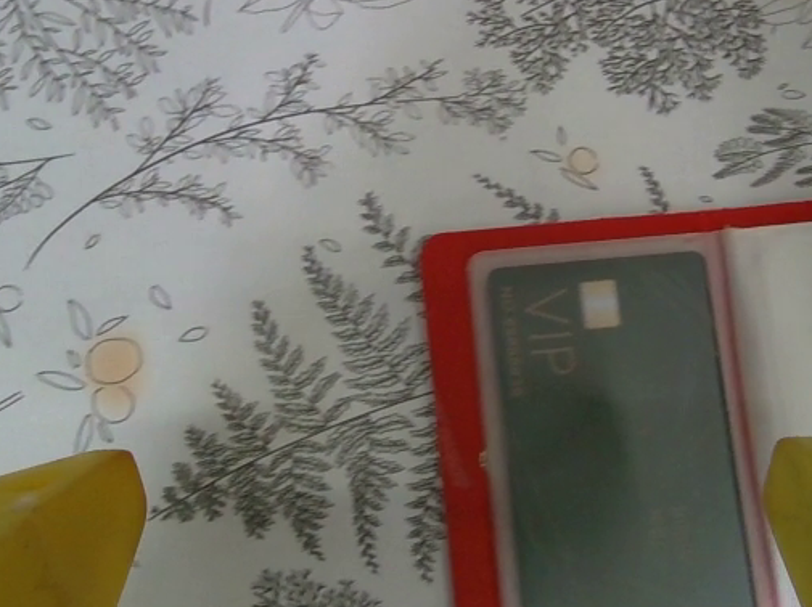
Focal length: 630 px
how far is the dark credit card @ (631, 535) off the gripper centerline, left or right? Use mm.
41 mm right to line up with the dark credit card.

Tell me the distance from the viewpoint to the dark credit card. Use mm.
Somewhere near 140 mm.

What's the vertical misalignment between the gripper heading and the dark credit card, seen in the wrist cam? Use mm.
Moving 48 mm down aligns it.

